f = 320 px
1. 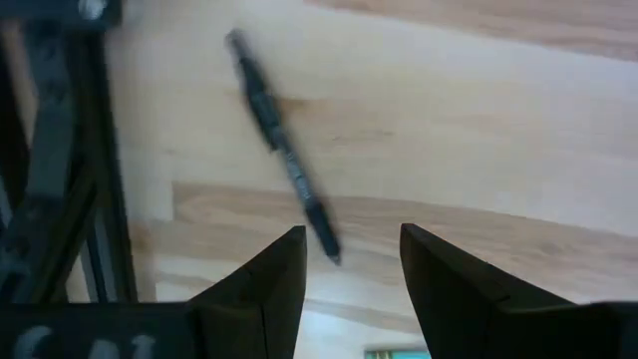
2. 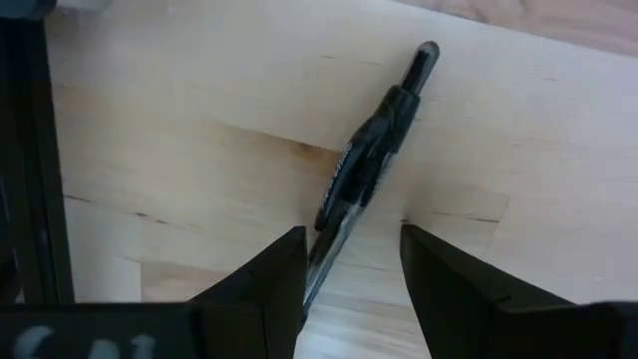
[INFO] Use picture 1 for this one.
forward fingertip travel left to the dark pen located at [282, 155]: 8.1 cm
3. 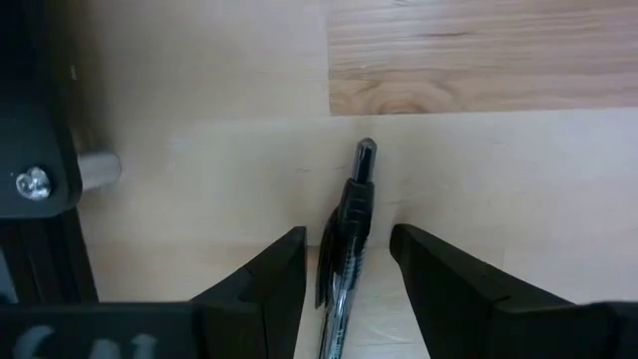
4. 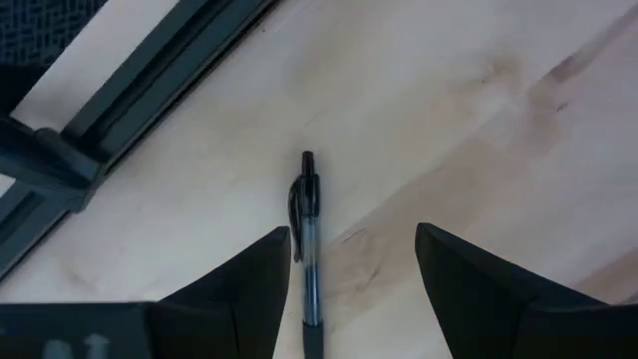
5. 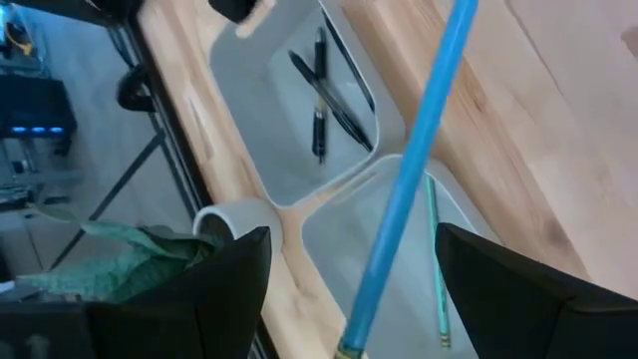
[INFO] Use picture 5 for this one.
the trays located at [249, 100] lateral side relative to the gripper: left
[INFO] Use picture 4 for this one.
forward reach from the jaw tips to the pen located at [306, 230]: 4.0 cm
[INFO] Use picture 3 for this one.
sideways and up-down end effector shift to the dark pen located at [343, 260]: left: 0.3 cm, down: 0.3 cm
